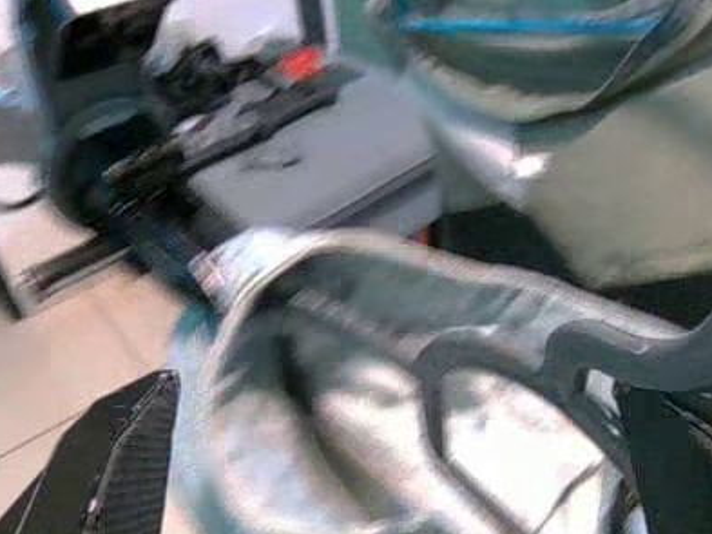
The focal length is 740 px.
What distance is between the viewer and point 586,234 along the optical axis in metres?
0.621

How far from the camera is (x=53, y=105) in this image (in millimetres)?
290

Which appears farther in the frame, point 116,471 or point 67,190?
point 67,190

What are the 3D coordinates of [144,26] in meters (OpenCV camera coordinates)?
(-0.080, -0.091, 0.279)

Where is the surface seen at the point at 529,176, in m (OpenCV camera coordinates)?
(0.147, -0.077, 0.630)

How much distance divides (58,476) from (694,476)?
7.2 cm

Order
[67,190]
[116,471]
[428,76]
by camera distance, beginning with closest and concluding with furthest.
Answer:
[116,471] < [67,190] < [428,76]

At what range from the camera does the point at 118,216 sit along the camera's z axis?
0.988 ft

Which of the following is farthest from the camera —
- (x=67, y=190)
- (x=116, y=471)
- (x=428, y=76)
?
(x=428, y=76)

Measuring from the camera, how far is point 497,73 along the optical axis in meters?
0.607

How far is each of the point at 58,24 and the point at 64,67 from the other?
2.3 cm

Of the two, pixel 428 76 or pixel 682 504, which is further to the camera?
pixel 428 76

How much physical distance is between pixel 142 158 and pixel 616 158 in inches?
16.40

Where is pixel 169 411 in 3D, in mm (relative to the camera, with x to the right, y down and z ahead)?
(-26, 20, 101)

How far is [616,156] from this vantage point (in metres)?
0.592

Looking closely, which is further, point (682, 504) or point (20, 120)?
point (20, 120)

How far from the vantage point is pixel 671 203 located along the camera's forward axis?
1.906ft

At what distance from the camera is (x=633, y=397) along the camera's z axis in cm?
10.1

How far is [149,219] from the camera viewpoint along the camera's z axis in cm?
30.1

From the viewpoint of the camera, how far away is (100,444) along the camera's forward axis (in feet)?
0.276

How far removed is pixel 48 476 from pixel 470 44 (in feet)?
1.873

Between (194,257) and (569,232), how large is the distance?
421 millimetres

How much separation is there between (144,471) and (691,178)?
570 mm
